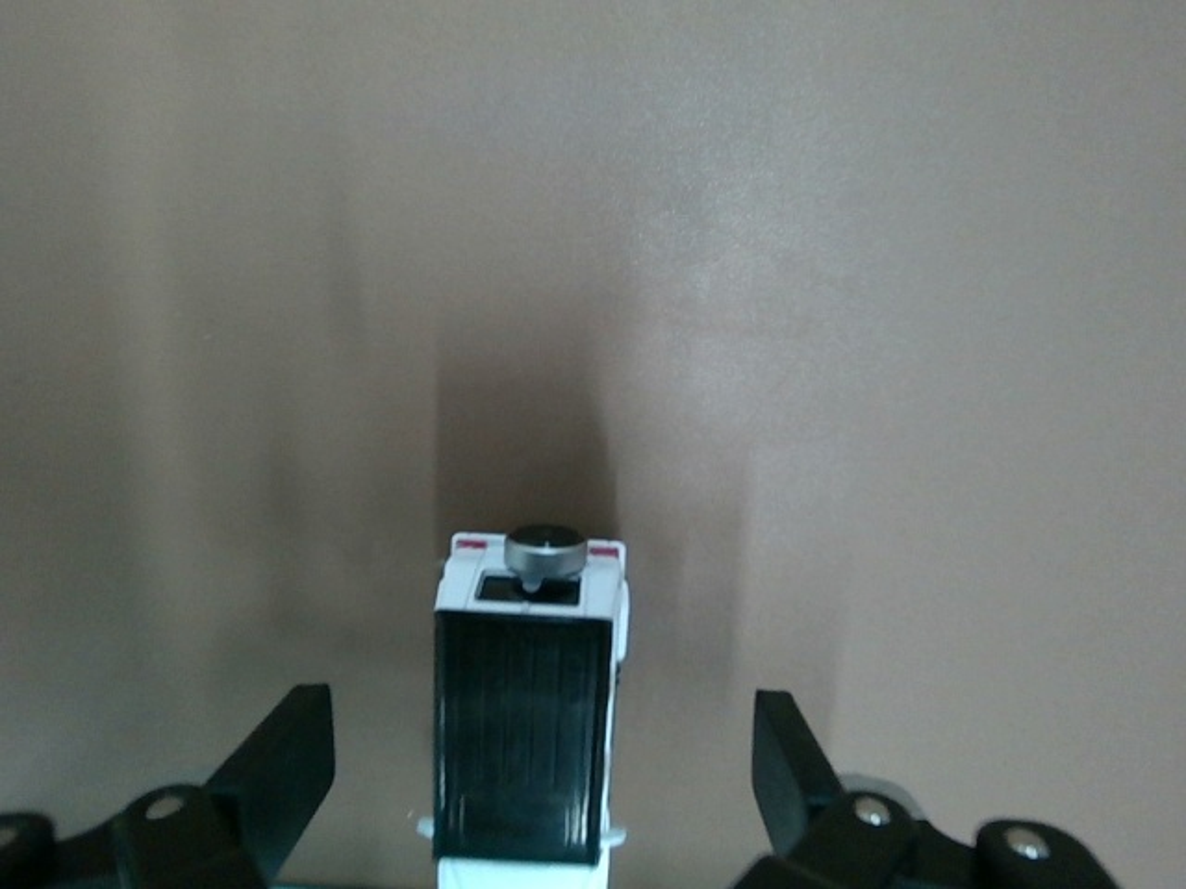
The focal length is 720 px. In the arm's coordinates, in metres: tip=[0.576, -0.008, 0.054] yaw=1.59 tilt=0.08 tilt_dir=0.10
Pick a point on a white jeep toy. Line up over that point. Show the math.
White jeep toy: pixel (525, 732)
Spot straight below the gripper: (551, 696)
Gap right in the picture ≈ -0.006 m
Gap up in the picture ≈ -0.009 m
Picture right, in the arm's axes = (cos(yaw), sin(yaw)) = (cos(1.59), sin(1.59)) = (-0.019, 1.000)
Picture up, in the arm's axes = (-sin(yaw), cos(yaw)) = (-1.000, -0.019)
Move = gap right * picture right + gap up * picture up = -0.006 * (-0.019, 1.000) + (-0.009) * (-1.000, -0.019) = (0.009, -0.006) m
New position = tip + move = (0.576, -0.008) + (0.009, -0.006) = (0.585, -0.014) m
Length of the move = sqrt(0.009^2 + (-0.006)^2) = 0.011 m
Lined up before moving (within 0.02 m)? 0.011 < 0.02, so yes
